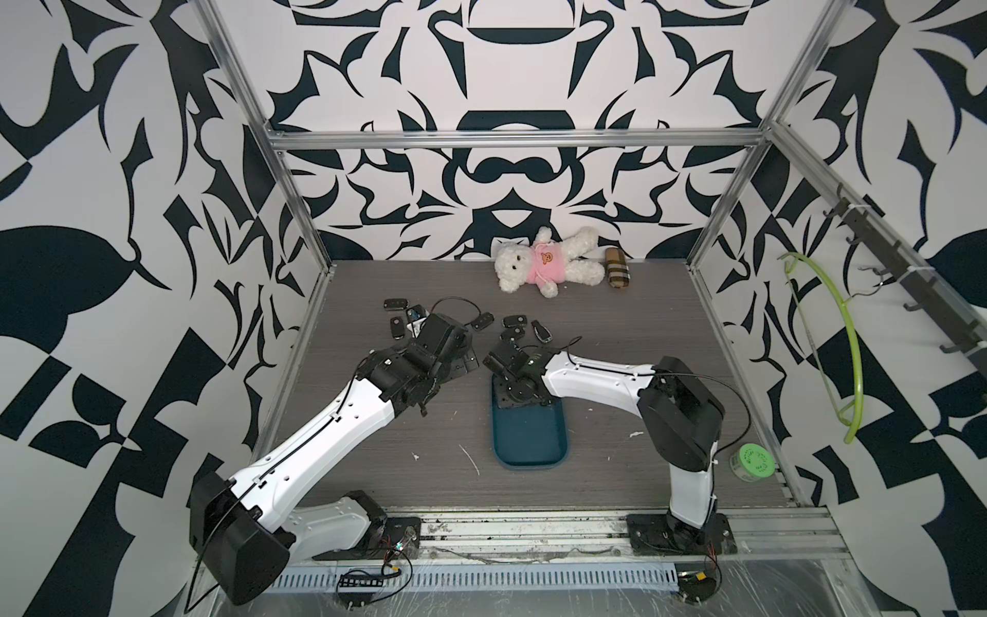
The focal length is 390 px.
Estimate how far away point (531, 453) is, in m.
0.842
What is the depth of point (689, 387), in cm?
52.0
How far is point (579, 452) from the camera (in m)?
0.865
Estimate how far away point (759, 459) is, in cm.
80.9
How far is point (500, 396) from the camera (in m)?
0.823
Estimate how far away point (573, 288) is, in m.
1.147
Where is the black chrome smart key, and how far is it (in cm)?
(541, 331), 105.1 cm
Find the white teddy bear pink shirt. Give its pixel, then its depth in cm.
(548, 263), 111.4 cm
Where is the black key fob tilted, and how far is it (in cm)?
(481, 321), 106.3 cm
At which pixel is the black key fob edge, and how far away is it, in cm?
(509, 322), 105.9 cm
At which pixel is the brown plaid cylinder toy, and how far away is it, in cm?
(618, 272), 115.0 cm
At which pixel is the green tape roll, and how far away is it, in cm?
(751, 463), 80.5 cm
